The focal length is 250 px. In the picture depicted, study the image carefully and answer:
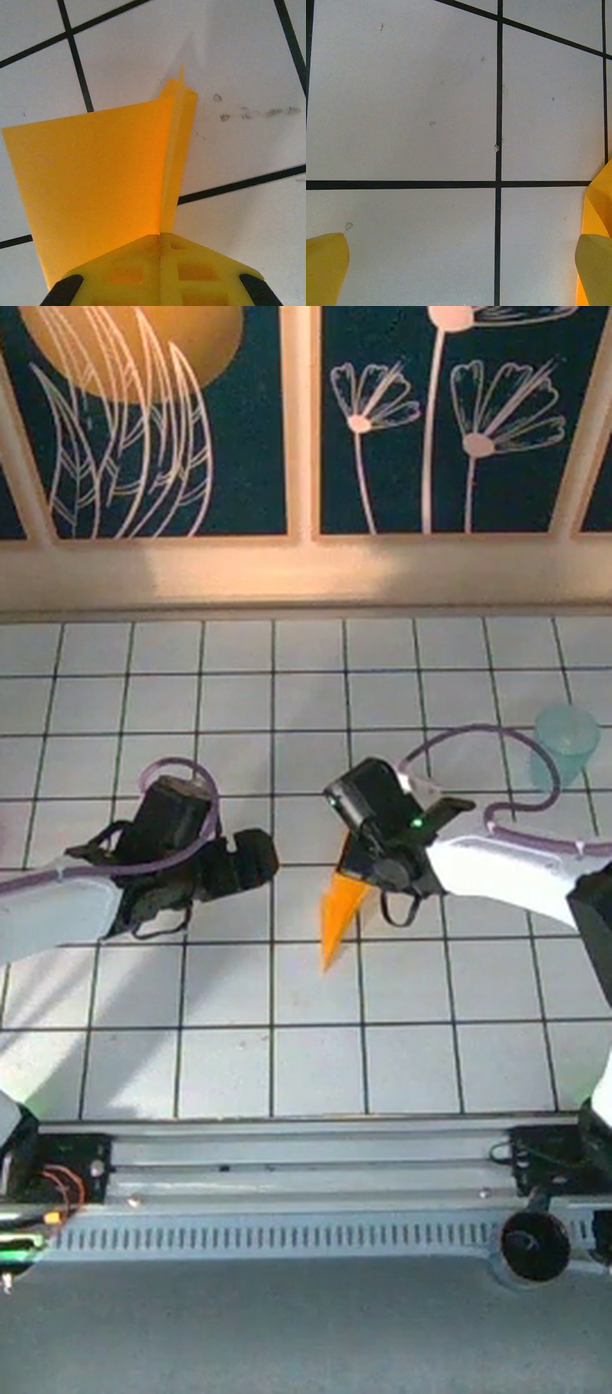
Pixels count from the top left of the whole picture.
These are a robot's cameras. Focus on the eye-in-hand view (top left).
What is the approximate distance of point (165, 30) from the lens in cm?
12.2

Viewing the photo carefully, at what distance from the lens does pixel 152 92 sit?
0.124 m

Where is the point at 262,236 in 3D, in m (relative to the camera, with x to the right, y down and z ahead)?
(0.050, 0.037, 0.112)

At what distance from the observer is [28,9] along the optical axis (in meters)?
0.140

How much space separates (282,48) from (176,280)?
10.5cm

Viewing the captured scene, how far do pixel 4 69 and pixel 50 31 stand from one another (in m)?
0.036

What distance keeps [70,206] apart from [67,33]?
0.091 m

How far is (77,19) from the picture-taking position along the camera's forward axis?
13.3cm

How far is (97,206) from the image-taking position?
123 mm

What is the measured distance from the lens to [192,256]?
72 mm

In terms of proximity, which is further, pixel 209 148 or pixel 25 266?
pixel 25 266

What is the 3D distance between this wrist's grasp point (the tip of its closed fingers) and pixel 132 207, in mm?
32

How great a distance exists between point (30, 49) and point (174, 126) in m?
0.093

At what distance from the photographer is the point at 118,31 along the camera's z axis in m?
0.128

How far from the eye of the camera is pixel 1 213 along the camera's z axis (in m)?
0.144

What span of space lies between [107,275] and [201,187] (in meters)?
0.064

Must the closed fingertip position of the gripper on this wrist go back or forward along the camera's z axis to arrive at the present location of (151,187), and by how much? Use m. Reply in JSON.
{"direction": "forward", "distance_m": 0.027}

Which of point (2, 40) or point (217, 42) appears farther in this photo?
point (2, 40)

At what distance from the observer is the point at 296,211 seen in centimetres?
10.9

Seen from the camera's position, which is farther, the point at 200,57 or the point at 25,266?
the point at 25,266

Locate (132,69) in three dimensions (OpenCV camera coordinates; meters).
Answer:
(-0.010, -0.042, 0.126)

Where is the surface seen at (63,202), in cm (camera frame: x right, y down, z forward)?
(-4.5, 2.5, 12.7)

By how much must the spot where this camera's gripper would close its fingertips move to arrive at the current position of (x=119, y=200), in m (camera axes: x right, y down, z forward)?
(-0.018, -0.013, 0.029)

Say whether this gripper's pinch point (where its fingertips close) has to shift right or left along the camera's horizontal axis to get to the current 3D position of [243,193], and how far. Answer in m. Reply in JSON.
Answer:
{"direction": "right", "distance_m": 0.039}

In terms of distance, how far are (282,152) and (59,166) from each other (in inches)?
4.14
